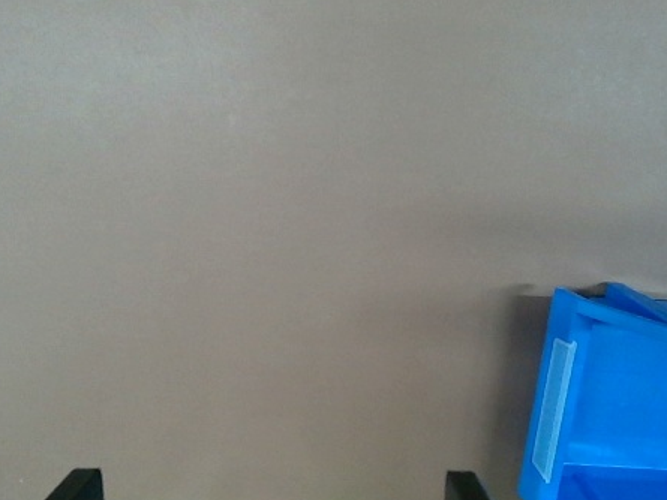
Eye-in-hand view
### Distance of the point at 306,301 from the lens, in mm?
Maybe 614 mm.

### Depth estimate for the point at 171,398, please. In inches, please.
Roughly 25.2 in from the viewpoint.

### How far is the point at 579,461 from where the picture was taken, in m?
0.649 m, roughly.

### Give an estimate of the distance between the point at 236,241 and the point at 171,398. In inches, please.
Roughly 7.8 in.

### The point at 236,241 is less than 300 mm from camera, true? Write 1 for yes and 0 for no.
0

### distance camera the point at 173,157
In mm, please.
Roughly 584 mm.

